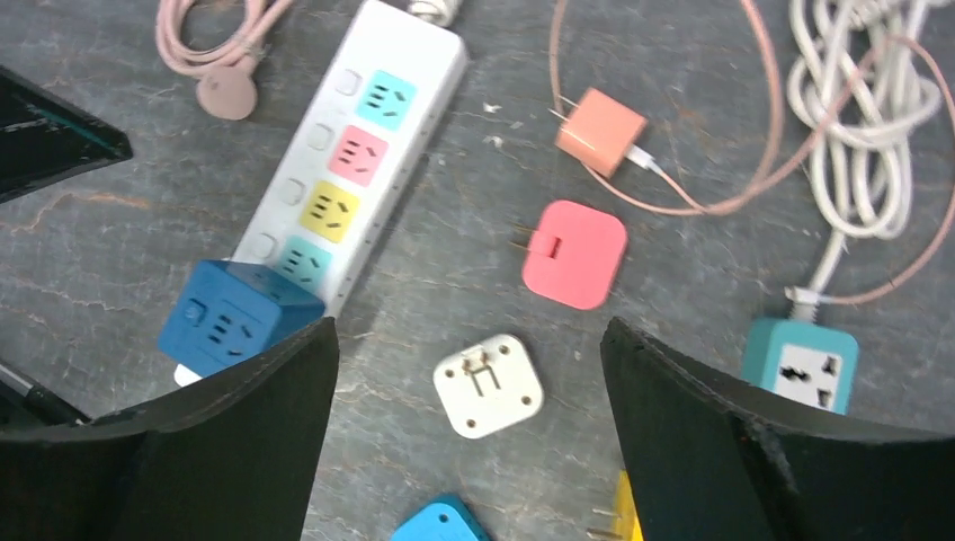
Is 200 mm more than the distance from the fingertips to the white power strip at pixel [395, 70]?
[a] No [b] Yes
a
By how much should the gripper move forward to bring its tips level with the plug at pixel [801, 355]?
[a] 61 mm [b] 41 mm
a
Find the left/right offset of the plug at pixel [801, 355] relative to the tips of the gripper.
[a] right by 195 mm [b] left by 195 mm
a
